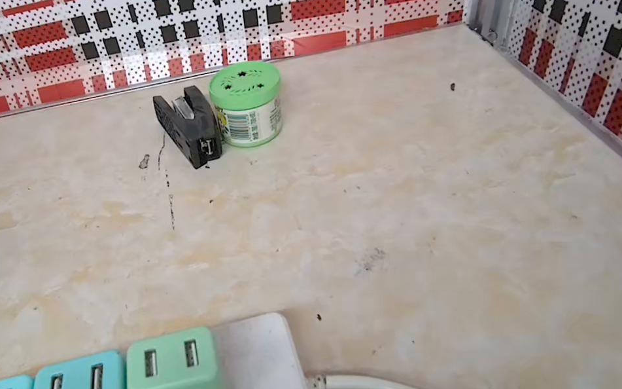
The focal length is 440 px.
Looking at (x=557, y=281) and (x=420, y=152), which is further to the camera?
(x=420, y=152)

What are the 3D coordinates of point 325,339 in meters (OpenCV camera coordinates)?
(0.006, 0.082, 0.276)

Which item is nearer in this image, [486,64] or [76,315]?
[76,315]

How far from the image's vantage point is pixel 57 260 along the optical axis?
1.059ft

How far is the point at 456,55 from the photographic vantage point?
1.698 ft

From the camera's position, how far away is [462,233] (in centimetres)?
33.5

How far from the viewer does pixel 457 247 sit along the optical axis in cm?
32.7

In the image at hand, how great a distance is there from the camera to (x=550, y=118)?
424mm

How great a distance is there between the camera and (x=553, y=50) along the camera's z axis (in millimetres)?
542

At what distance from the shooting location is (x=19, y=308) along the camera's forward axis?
0.29m

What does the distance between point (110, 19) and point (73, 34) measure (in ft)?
0.18

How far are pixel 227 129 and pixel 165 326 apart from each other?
189 millimetres

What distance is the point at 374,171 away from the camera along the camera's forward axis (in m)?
0.39

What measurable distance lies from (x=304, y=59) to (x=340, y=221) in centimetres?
25.8

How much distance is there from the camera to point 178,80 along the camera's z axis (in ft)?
1.79

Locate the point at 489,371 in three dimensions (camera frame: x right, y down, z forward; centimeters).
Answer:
(9.2, 8.9, 26.4)

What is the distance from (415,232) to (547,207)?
9.1cm

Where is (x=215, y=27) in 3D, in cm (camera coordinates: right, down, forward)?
(-12.8, -20.7, 56.5)

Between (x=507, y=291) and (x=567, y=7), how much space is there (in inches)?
13.43

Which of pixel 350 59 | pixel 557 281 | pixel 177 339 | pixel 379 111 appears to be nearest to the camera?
pixel 177 339

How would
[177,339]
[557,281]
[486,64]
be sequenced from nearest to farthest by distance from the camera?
[177,339] < [557,281] < [486,64]

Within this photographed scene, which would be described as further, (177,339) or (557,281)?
(557,281)

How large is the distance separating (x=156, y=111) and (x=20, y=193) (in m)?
0.16
